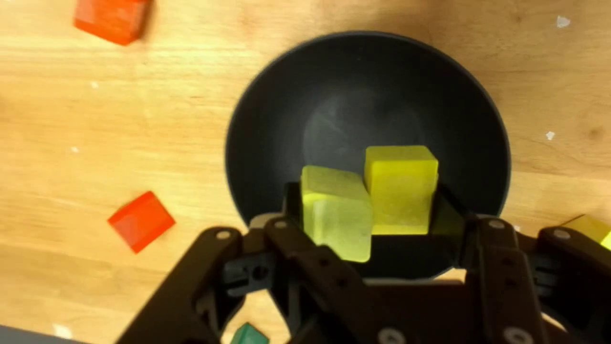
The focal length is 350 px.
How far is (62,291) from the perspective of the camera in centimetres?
42.7

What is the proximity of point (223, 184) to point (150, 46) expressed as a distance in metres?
0.12

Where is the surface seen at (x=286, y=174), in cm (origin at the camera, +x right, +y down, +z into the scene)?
(-1.6, 0.0, 28.1)

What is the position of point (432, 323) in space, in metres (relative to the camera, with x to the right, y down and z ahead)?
(0.029, 0.035, 0.082)

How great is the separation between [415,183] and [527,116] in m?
0.14

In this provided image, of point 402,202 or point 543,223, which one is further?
point 543,223

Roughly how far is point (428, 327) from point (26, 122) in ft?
1.28

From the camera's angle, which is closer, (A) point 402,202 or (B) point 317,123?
(A) point 402,202

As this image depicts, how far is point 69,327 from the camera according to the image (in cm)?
45.8

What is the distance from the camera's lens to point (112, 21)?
0.782 feet

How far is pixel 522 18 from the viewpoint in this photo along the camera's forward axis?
217 millimetres

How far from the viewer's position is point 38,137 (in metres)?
0.33

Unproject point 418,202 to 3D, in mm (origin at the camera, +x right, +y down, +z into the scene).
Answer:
(48, 12, 152)

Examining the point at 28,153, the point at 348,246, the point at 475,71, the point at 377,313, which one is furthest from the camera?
the point at 28,153

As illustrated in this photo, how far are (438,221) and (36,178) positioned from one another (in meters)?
0.39

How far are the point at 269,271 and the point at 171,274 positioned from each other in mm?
34

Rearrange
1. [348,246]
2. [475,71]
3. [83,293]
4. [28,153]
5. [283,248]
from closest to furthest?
[283,248], [348,246], [475,71], [28,153], [83,293]

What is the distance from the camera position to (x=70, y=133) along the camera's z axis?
0.32 metres

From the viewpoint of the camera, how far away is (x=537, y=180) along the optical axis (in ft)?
0.84

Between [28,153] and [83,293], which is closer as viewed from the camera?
[28,153]

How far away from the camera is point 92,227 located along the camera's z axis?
1.215 ft

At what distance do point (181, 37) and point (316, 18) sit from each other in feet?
0.34

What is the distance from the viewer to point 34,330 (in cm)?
47.7
